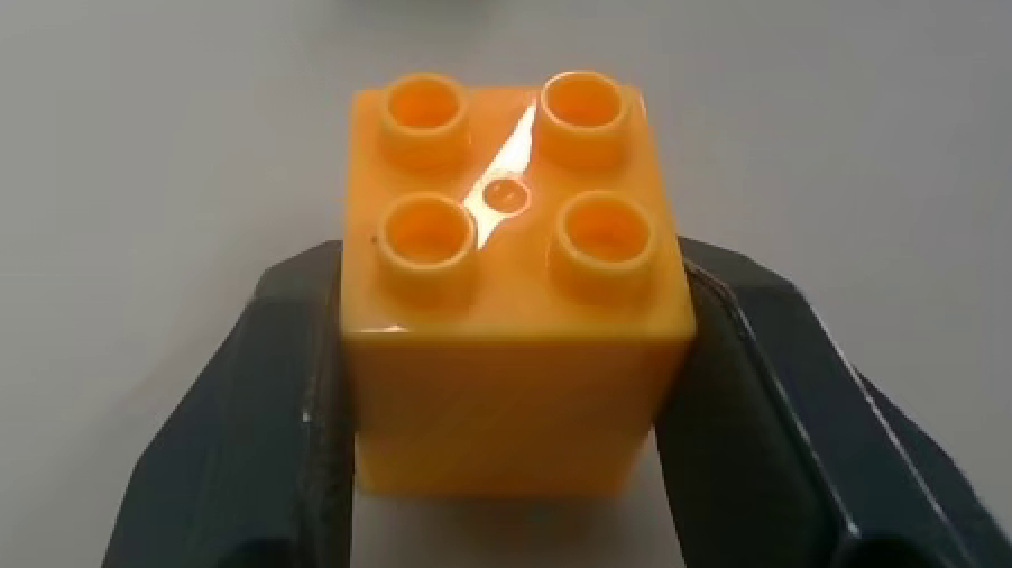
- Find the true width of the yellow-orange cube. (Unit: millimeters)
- 31 mm.
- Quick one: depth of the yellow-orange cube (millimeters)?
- 77 mm.
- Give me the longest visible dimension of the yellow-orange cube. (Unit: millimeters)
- 43 mm.
